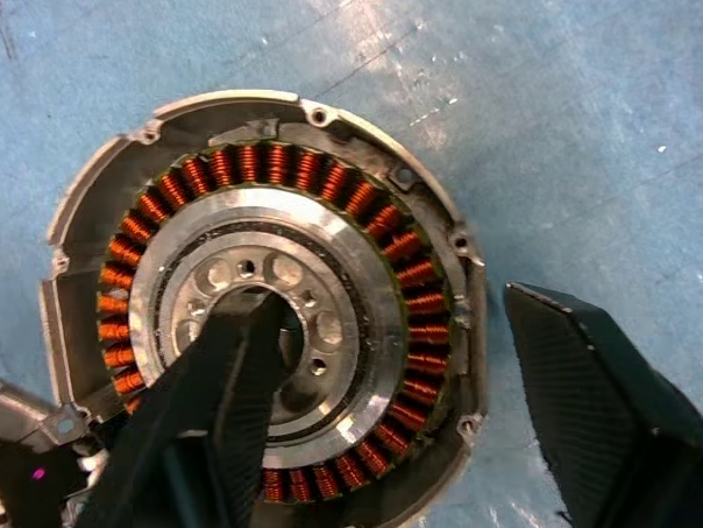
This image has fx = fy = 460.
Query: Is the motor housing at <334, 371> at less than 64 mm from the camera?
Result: no
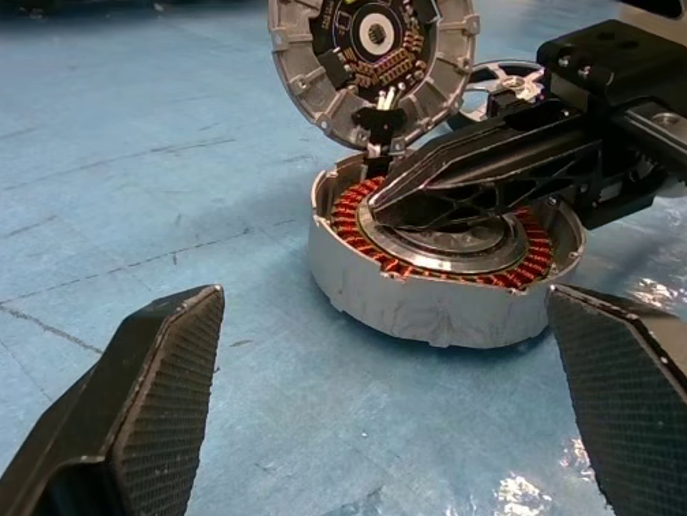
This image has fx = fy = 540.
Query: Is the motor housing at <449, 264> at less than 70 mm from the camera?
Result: no
